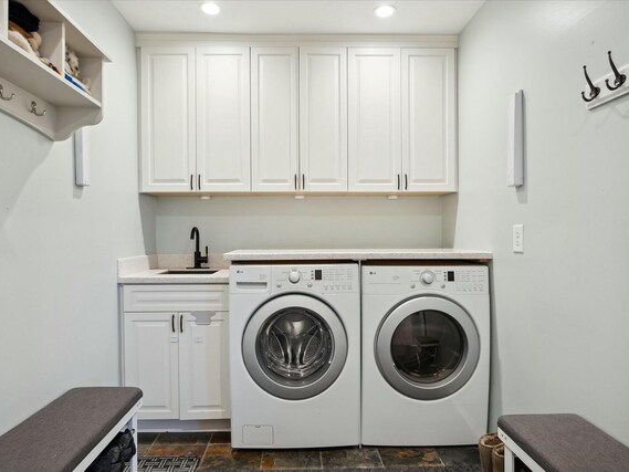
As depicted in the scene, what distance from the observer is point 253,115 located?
2.40 m

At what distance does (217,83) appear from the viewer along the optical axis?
2375 mm

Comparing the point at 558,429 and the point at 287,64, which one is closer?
the point at 558,429

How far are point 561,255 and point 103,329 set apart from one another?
213cm

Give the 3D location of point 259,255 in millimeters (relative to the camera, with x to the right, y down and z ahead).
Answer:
(-291, 104, 1927)

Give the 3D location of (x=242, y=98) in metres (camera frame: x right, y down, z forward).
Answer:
(-0.47, -0.89, 2.39)

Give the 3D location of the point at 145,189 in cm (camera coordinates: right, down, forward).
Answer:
(-110, -30, 237)

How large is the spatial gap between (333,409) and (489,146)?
163 centimetres

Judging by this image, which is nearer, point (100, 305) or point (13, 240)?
point (13, 240)

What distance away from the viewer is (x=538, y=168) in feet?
5.21

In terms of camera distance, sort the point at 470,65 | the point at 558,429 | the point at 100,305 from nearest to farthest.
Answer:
1. the point at 558,429
2. the point at 100,305
3. the point at 470,65

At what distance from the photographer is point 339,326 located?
1.92 m

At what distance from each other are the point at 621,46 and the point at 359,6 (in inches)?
54.2

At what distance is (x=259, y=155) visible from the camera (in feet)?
7.91

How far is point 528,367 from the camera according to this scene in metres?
1.68

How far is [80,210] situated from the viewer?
169cm

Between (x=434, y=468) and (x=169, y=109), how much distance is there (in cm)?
255

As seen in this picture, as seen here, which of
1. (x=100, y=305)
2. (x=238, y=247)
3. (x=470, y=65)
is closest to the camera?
(x=100, y=305)

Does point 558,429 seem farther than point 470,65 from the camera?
No

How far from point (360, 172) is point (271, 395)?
4.79 ft

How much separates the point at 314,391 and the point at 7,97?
1.78 metres

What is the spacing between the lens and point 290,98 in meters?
2.41

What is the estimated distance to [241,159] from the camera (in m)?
2.40
